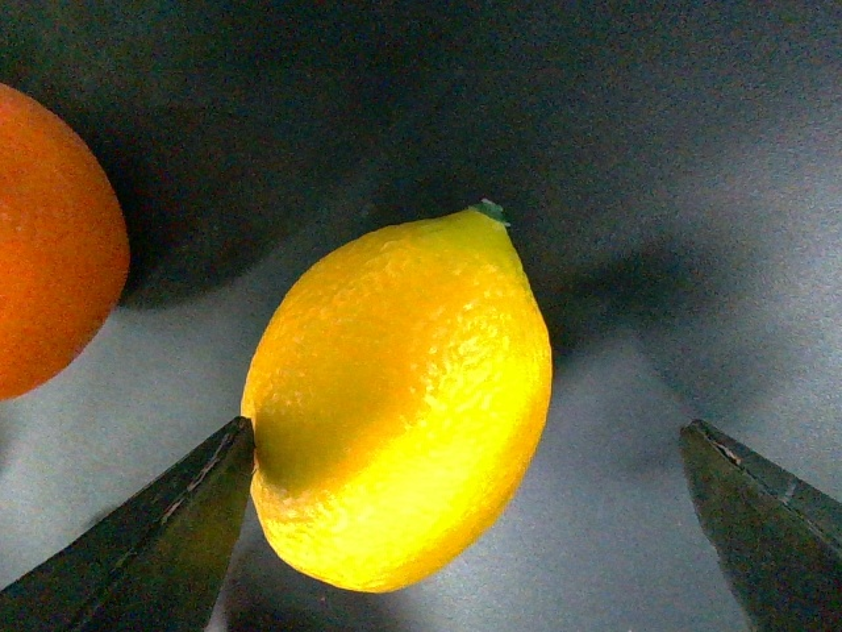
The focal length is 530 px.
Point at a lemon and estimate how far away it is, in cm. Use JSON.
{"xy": [401, 394], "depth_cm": 8.7}
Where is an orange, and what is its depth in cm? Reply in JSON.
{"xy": [53, 236], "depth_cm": 13.0}
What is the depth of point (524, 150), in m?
0.132
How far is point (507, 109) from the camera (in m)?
0.132
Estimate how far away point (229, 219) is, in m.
0.167
